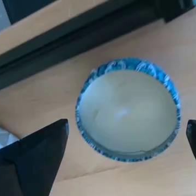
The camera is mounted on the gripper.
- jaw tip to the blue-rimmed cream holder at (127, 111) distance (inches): 0.5
